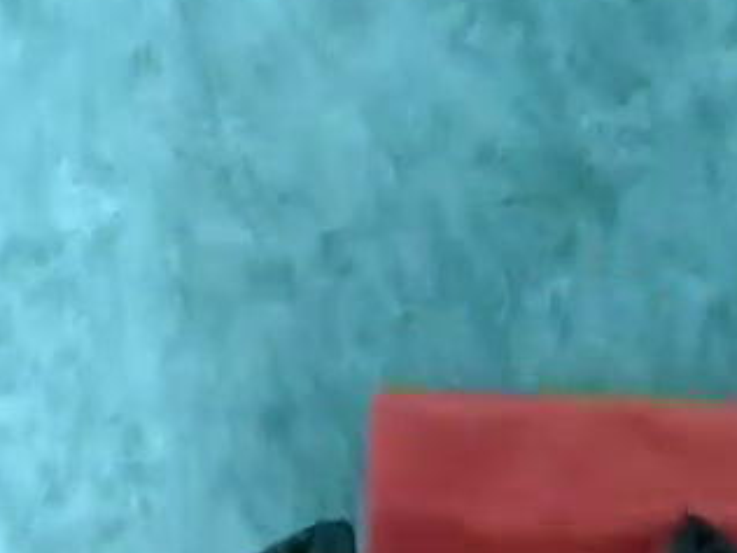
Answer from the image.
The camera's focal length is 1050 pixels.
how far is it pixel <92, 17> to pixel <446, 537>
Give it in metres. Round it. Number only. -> 0.08
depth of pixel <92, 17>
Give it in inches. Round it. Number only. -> 5
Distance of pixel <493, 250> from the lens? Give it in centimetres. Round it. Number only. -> 13
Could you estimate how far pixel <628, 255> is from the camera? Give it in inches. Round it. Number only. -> 5
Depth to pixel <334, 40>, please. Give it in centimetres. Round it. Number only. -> 13
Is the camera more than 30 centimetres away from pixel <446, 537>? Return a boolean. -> False
